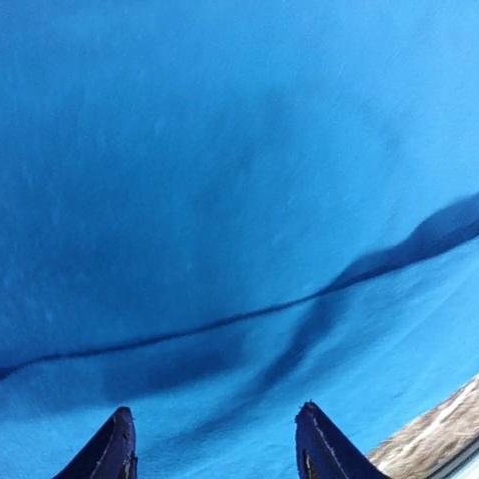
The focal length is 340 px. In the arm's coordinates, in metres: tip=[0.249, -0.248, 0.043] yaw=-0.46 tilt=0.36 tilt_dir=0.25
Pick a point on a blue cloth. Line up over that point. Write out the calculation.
Blue cloth: at (130, 175)
Where the gripper would land: (196, 376)
Offset right in the image ≈ -0.018 m
Offset up in the image ≈ 0.072 m
Image right, in the arm's axes = (cos(yaw), sin(yaw)) = (cos(-0.46), sin(-0.46)) = (0.896, -0.444)
Image up, in the arm's axes = (-sin(yaw), cos(yaw)) = (0.444, 0.896)
Move = offset right * image right + offset up * image up = -0.018 * (0.896, -0.444) + 0.072 * (0.444, 0.896) = (0.016, 0.073) m
New position = tip + move = (0.249, -0.248) + (0.016, 0.073) = (0.265, -0.175) m
Distance to move = sqrt(0.016^2 + 0.073^2) = 0.075 m
Already lined up (within 0.02 m)? 0.075 >= 0.02, so no
